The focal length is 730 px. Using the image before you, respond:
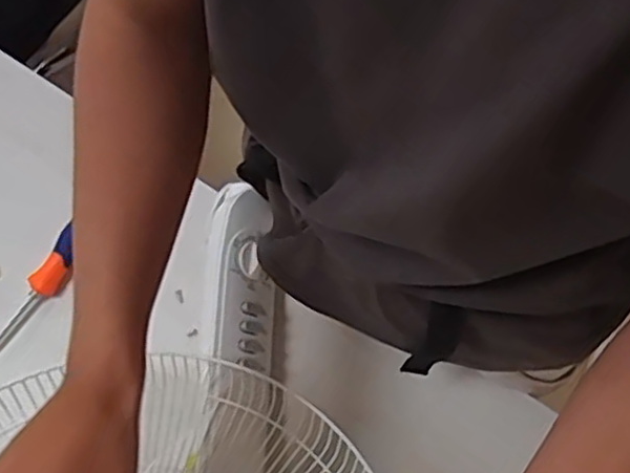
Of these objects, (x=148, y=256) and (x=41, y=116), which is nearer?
(x=148, y=256)

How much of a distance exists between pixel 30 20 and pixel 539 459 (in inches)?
41.21

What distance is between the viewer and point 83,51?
44.1cm

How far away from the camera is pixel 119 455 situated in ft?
1.444

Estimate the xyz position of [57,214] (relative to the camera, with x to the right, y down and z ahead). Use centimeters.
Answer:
(-28.6, -2.4, 82.1)

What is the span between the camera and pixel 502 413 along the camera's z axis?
731 millimetres

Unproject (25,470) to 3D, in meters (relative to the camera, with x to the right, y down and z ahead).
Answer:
(-0.168, 0.136, 0.428)

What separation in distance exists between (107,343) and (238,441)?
0.220 meters

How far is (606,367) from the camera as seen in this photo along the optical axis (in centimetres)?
44.2

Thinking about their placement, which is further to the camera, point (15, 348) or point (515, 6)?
point (15, 348)

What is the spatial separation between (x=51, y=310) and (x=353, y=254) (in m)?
0.409

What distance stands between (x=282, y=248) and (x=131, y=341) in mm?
178

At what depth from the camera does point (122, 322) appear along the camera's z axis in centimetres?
45.0

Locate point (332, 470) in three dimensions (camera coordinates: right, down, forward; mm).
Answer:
(14, 189, 584)

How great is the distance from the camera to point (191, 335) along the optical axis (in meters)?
0.732

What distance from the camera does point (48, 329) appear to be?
0.755 m

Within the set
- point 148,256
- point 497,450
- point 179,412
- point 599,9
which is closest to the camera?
point 599,9

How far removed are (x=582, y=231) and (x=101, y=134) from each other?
27.8 centimetres

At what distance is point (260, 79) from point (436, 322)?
0.217 metres

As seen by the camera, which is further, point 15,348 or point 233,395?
point 15,348

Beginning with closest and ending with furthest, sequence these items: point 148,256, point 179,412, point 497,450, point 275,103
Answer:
point 275,103
point 148,256
point 179,412
point 497,450

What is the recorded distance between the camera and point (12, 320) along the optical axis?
75.0 centimetres

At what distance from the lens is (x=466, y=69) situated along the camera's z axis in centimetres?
30.0
